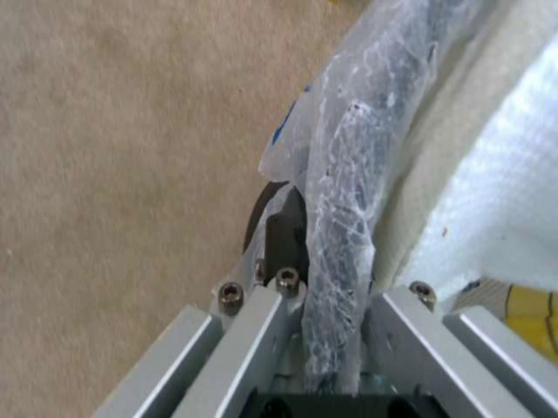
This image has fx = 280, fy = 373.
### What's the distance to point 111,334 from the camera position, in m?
0.391 m

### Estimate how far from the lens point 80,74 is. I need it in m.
0.468 m

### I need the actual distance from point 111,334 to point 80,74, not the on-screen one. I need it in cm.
32.7 cm

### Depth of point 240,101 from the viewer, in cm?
53.9 cm

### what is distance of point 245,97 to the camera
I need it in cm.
54.4 cm

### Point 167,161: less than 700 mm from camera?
Yes

